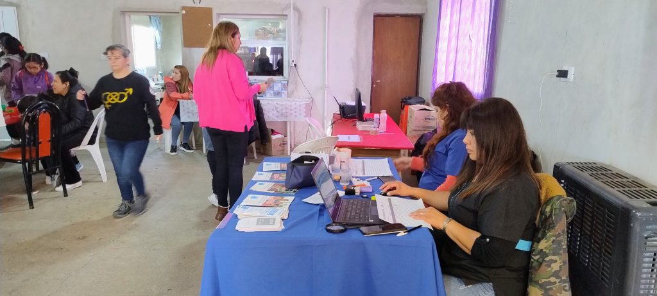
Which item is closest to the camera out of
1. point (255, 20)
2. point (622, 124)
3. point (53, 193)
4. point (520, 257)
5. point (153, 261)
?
point (520, 257)

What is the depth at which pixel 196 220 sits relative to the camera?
130 inches

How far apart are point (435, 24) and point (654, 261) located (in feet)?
14.3

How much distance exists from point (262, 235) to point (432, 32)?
181 inches

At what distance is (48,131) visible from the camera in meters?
3.53

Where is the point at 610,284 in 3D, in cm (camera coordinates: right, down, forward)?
(101, 49, 146)

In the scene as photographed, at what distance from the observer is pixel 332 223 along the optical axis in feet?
5.27

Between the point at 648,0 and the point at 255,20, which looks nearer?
the point at 648,0

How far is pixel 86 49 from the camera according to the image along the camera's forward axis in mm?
5891

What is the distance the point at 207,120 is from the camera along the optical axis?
296 centimetres

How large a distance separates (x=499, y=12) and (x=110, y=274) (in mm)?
3322

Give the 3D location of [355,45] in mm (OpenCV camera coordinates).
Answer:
(387, -1481, 5922)

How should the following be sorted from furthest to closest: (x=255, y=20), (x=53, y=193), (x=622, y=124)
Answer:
(x=255, y=20) → (x=53, y=193) → (x=622, y=124)

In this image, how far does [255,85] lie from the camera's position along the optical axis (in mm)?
3119

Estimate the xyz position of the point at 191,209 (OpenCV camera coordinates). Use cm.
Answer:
(-119, 53, 354)

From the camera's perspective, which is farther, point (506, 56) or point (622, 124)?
point (506, 56)

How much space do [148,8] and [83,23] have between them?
0.97m

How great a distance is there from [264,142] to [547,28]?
12.1 ft

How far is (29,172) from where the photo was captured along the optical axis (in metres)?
3.57

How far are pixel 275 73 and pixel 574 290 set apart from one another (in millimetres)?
5089

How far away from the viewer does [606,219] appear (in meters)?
1.49

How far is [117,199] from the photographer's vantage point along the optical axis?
12.3ft

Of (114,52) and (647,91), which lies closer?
(647,91)
